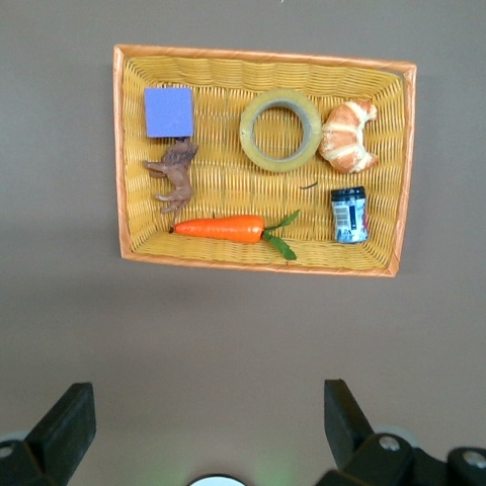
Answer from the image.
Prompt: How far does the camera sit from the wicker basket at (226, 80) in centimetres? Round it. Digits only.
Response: 54

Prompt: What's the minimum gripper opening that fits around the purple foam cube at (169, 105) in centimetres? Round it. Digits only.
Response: 6

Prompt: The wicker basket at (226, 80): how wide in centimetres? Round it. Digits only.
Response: 40

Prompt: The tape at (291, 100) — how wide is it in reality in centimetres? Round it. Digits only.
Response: 11

